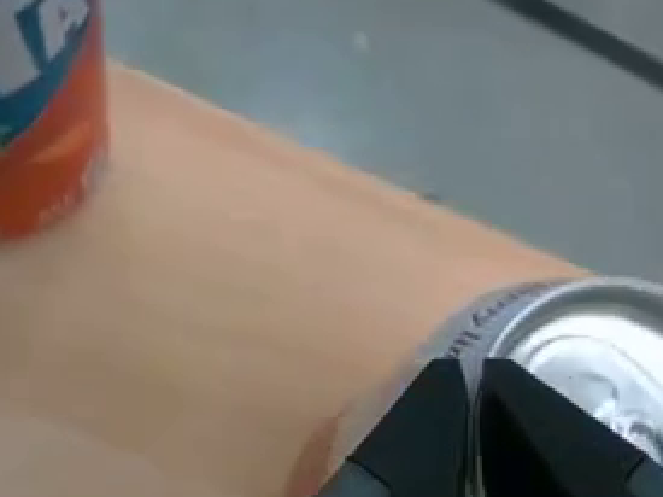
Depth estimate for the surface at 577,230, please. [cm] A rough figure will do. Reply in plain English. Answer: The depth of the surface at 577,230 is 145cm.
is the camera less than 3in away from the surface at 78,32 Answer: No.
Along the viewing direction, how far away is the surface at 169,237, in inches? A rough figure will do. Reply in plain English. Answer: The surface at 169,237 lies at roughly 9in from the camera.
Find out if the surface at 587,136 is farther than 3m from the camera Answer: No.
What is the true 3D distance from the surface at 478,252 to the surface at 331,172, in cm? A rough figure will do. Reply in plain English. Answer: The segment joining the surface at 478,252 and the surface at 331,172 has a length of 5cm.
